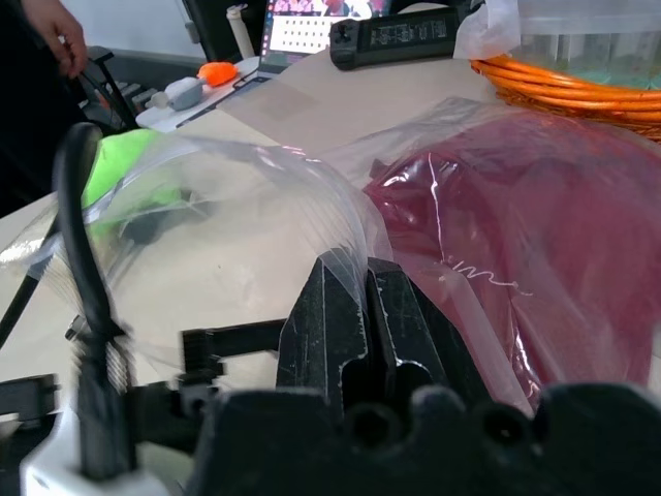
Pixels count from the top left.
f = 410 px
### Who's farther from the camera here, pixel <617, 107> or pixel <77, 236>?
a. pixel <617, 107>
b. pixel <77, 236>
a. pixel <617, 107>

### Who's farther from the camera here, pixel <422, 372> or pixel <229, 133>?
a. pixel <422, 372>
b. pixel <229, 133>
b. pixel <229, 133>

### Who's farther from the camera here, pixel <163, 442> or pixel <226, 102>?
a. pixel <163, 442>
b. pixel <226, 102>
b. pixel <226, 102>

### depth from camera for pixel <66, 226>
a. 112 millimeters
b. 169 millimeters
c. 49 millimeters
d. 74 millimeters
a. 112 millimeters

